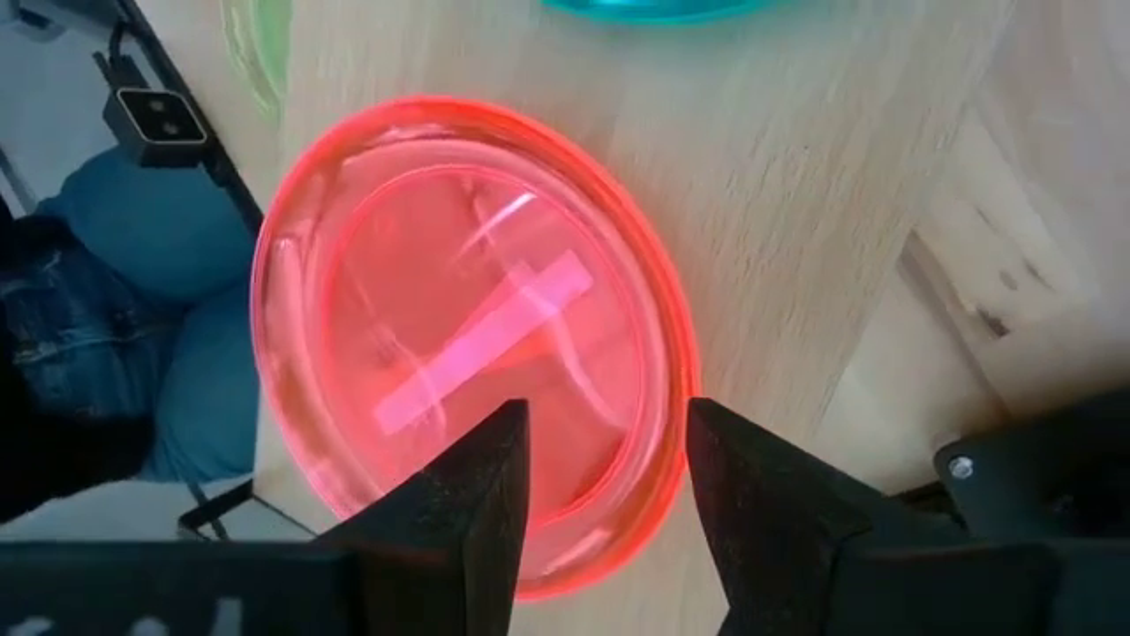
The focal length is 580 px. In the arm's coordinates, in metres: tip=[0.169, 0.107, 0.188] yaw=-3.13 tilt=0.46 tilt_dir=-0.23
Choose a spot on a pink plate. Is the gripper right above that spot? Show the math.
Pink plate: at (470, 345)
Going straight down, the gripper lands at: (675, 355)
Error right in the picture ≈ -0.069 m
Error up in the picture ≈ -0.008 m
Picture right, in the arm's axes = (cos(yaw), sin(yaw)) = (cos(-3.13), sin(-3.13)) = (-1.000, -0.012)
Picture up, in the arm's axes = (-sin(yaw), cos(yaw)) = (0.012, -1.000)
Move = error right * picture right + error up * picture up = -0.069 * (-1.000, -0.012) + (-0.008) * (0.012, -1.000) = (0.069, 0.009) m
New position = tip + move = (0.169, 0.107) + (0.069, 0.009) = (0.238, 0.116) m
Length of the move = sqrt(0.069^2 + 0.009^2) = 0.070 m
Lined up (within 0.02 m)? 0.070 >= 0.02, so no
